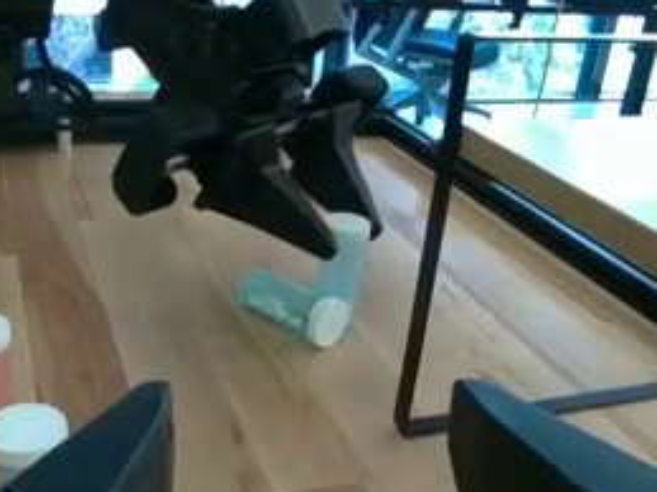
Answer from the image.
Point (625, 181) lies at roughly 277 millimetres from the camera.
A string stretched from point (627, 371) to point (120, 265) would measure 300 millimetres.
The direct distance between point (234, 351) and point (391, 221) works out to 227 millimetres.
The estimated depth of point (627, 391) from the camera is 440 millimetres.
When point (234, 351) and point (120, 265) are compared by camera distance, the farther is point (120, 265).
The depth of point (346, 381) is 414 millimetres.
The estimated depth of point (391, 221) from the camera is 621 millimetres.
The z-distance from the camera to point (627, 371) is 460 millimetres.
